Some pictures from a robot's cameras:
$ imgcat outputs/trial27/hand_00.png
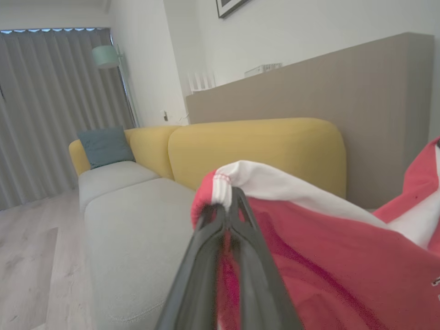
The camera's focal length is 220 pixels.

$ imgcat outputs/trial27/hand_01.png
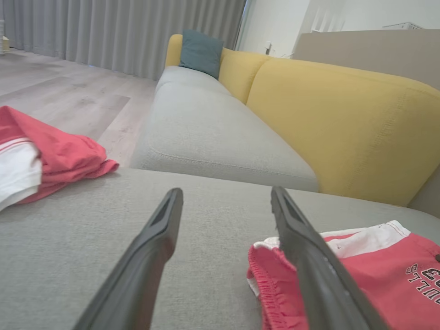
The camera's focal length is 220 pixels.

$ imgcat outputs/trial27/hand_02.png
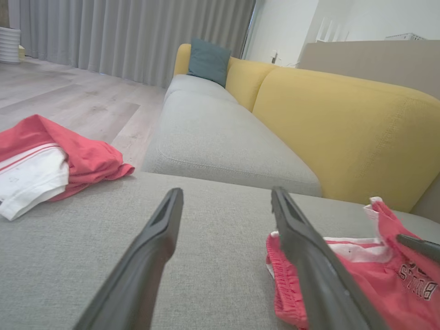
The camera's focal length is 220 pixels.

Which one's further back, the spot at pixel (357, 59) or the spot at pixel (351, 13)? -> The spot at pixel (351, 13)
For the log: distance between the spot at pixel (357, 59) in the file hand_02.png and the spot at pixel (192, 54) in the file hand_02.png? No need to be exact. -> 1.90 metres
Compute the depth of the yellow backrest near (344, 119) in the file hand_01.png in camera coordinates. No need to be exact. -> 0.70 metres
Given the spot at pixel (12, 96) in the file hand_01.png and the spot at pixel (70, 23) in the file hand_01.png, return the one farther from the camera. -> The spot at pixel (70, 23) in the file hand_01.png
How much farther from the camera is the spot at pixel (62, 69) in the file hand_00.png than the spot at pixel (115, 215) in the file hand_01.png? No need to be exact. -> 2.77 metres
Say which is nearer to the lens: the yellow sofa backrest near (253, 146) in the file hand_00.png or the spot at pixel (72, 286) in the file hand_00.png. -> The yellow sofa backrest near (253, 146) in the file hand_00.png
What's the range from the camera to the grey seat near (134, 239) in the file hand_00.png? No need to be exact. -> 0.80 metres
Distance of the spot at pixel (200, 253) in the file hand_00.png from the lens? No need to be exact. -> 0.07 metres
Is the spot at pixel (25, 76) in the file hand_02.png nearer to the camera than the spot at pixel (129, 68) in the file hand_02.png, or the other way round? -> The spot at pixel (25, 76) in the file hand_02.png
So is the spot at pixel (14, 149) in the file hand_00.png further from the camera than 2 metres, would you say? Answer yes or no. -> Yes
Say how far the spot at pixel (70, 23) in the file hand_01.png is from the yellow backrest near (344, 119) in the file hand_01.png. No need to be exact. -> 3.68 metres
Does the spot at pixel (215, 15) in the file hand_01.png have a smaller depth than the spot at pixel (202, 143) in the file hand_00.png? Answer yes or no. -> No
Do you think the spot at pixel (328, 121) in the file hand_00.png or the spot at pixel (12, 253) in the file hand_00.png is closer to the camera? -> The spot at pixel (328, 121) in the file hand_00.png
